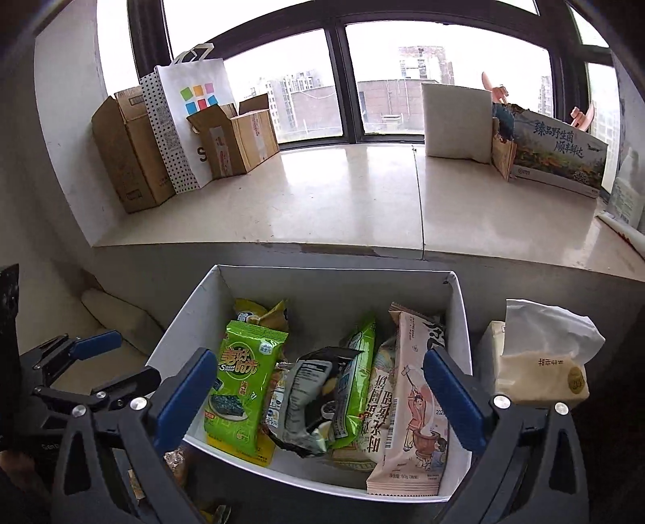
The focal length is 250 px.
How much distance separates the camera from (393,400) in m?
0.171

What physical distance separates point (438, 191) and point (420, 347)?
26.0 centimetres

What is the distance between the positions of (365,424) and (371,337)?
96mm

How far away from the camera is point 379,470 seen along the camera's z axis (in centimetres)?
12.8

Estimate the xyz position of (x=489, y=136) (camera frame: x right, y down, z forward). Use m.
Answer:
(0.377, -0.315, 0.380)

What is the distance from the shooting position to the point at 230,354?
0.262 metres

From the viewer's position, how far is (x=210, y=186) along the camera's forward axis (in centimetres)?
58.8

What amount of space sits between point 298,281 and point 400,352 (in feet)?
0.453

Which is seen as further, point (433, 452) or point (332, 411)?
point (332, 411)

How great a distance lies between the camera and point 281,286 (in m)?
0.292

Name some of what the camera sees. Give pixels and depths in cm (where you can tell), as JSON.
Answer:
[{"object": "grey chip bag", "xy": [308, 395], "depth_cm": 19.6}, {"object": "window ledge", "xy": [343, 194]}]

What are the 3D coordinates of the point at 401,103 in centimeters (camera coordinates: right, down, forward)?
(24.6, -51.9, 56.7)

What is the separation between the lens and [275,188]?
1.496 feet

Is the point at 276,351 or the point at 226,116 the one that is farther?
the point at 226,116

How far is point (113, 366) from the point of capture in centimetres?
65.5

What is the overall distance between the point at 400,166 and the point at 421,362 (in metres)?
0.401

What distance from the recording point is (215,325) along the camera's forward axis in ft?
0.992

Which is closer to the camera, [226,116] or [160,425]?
[160,425]
